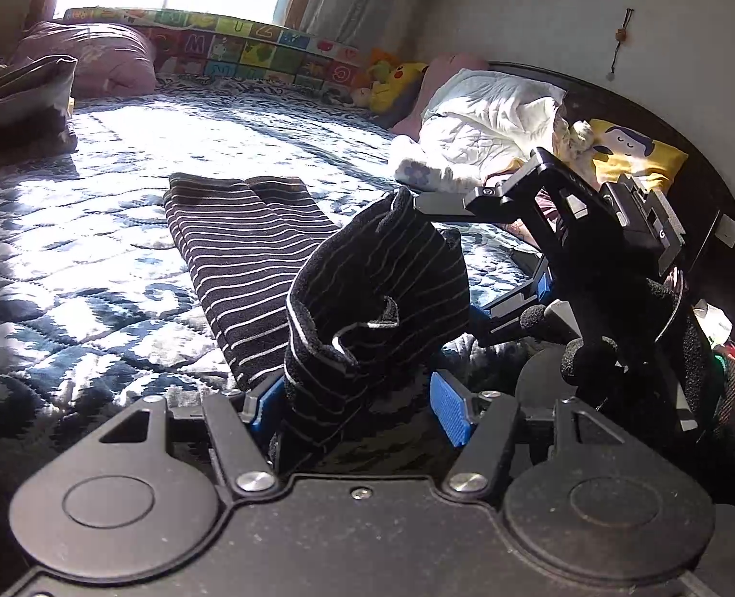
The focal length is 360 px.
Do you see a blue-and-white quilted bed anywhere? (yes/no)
yes

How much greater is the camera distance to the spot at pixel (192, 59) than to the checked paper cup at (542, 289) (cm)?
I can't find the checked paper cup in this picture.

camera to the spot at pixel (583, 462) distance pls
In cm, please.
The range from the camera to the spot at pixel (583, 462) is 6.2 cm.

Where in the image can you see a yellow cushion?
(636, 152)

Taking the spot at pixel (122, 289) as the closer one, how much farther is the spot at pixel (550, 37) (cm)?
The extra depth of the spot at pixel (550, 37) over the spot at pixel (122, 289) is 93.8 cm.

